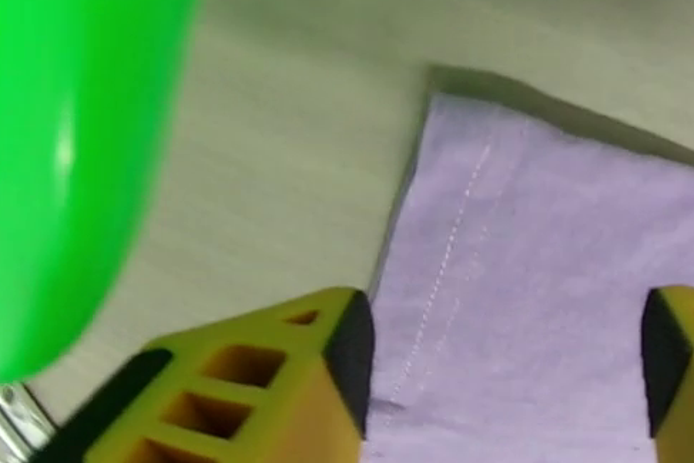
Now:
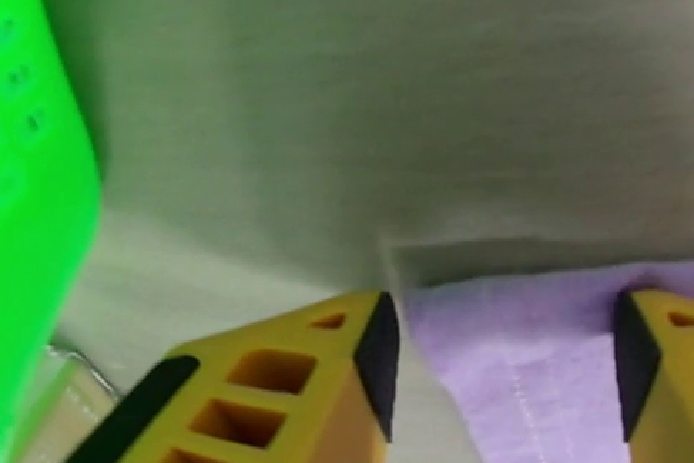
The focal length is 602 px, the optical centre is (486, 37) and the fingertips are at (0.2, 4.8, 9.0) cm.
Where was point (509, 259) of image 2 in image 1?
[510, 94]
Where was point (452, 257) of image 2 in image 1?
[469, 77]
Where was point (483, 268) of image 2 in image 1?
[490, 97]
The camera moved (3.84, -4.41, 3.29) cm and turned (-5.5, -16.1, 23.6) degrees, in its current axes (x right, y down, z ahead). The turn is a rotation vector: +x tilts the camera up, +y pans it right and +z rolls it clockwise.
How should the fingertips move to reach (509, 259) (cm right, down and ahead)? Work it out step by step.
Match in image 1: (510, 94)
Lens distortion: small
Corrected for the turn = (510, 94) rotated by (5.5, 16.1, -23.6) degrees = (691, -12)
Parallax in y = -12 - 259 = -271 px
Pixels from centre = -12 - 37 = -49 px
Depth = (focal length * move down - pixels from centre * move ahead) / parallax = (602 * (-4.41) - (-49) * 3.29) / (-271) = (-2654.82 - (-161.21)) / (-271) = -2493.61 / (-271) = 9.2 cm
Right of the camera: about 0.4 cm
Down from the camera: about 3.6 cm
From the fingertips = (right, down, depth) - fingertips = (0.4, 3.6, 9.2) - (0.2, 4.8, 9.0) = (0.2, -1.2, 0.2) cm
Between the fingers? maybe
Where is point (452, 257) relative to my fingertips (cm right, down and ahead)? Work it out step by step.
Match in image 1: (469, 77)
Lens distortion: small
Corrected for the turn = (469, 77) rotated by (5.5, 16.1, -23.6) degrees = (643, -11)
Parallax in y = -11 - 257 = -268 px
Pixels from centre = -11 - 37 = -48 px
Depth = (focal length * move down - pixels from centre * move ahead) / parallax = (602 * (-4.41) - (-48) * 3.29) / (-268) = (-2654.82 - (-157.92)) / (-268) = -2496.9 / (-268) = 9.3 cm
Right of the camera: about -0.6 cm
Down from the camera: about 3.6 cm
From the fingertips = (right, down, depth) - fingertips = (-0.6, 3.6, 9.3) - (0.2, 4.8, 9.0) = (-0.8, -1.2, 0.3) cm
Between the fingers? maybe
